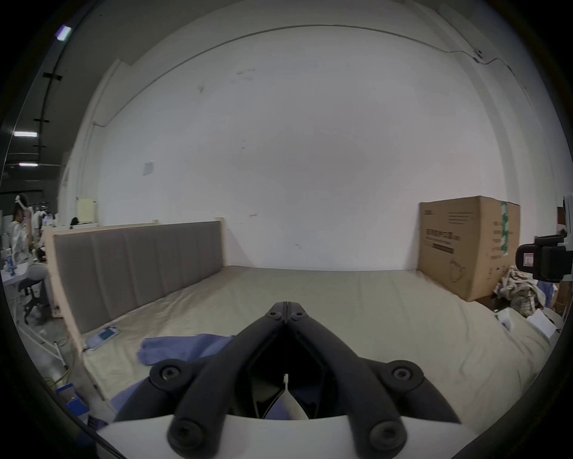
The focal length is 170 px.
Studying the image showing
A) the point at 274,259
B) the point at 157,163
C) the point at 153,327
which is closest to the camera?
the point at 153,327

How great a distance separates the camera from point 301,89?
3.558ft

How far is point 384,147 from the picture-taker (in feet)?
3.310

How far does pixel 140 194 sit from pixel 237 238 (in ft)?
4.968

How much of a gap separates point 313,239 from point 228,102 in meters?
1.452

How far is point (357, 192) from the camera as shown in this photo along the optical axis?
108.7cm

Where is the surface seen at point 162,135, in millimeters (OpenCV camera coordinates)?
(-1427, -1085, 1401)

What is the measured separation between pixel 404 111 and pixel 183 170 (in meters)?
2.023

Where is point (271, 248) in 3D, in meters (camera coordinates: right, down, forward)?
(-0.114, 0.134, 1.247)

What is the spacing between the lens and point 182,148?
135.2 centimetres

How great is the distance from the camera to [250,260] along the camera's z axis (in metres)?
1.290

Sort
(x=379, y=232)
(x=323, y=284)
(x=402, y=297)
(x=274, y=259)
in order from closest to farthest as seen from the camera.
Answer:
(x=402, y=297), (x=323, y=284), (x=379, y=232), (x=274, y=259)

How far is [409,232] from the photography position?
3.368 feet

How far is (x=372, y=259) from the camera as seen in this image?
1102mm

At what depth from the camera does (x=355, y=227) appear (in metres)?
1.109

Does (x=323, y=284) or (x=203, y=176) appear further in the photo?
(x=203, y=176)

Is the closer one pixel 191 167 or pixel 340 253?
pixel 340 253

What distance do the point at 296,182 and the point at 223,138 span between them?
0.770 meters

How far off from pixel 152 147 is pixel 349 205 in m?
2.225

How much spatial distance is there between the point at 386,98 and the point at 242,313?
1.751 metres

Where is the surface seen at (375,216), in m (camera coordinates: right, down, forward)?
(0.616, -0.097, 1.074)

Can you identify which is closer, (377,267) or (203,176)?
(377,267)

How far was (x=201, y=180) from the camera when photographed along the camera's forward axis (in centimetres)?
132.9
